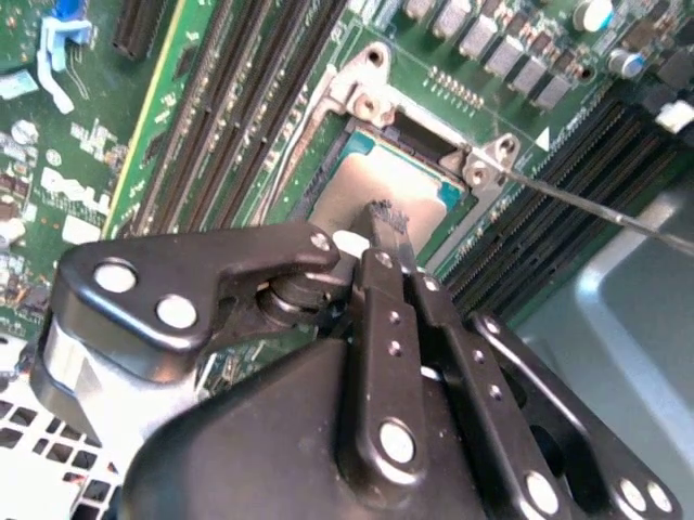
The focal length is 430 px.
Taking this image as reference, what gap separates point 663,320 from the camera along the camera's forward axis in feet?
0.483

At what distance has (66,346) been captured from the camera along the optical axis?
0.069 m

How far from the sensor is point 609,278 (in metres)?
0.173

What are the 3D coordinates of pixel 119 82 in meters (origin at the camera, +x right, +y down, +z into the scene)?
(-0.075, -0.058, 0.140)

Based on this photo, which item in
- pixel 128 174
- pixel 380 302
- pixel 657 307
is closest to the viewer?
pixel 380 302

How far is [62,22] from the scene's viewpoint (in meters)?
0.121

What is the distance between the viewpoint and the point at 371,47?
133 millimetres

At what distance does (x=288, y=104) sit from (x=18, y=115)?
0.093 m

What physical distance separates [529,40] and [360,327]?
10.8 centimetres

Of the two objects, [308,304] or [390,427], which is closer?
[390,427]

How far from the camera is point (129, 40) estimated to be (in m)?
0.125

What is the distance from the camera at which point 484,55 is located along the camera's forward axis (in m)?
0.131

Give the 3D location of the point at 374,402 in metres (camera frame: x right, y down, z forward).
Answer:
(0.004, 0.023, 0.067)

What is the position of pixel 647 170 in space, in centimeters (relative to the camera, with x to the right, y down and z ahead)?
(10.9, -3.2, 15.4)

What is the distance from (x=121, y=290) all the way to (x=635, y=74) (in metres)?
0.157

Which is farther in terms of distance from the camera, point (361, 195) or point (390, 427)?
point (361, 195)

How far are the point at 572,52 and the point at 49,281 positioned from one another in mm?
220

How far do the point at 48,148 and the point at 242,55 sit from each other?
0.263 ft

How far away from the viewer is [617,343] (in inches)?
6.10

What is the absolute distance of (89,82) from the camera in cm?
14.0

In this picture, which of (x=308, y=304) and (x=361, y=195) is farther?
(x=361, y=195)

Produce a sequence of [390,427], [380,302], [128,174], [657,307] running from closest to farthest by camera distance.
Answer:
[390,427]
[380,302]
[128,174]
[657,307]
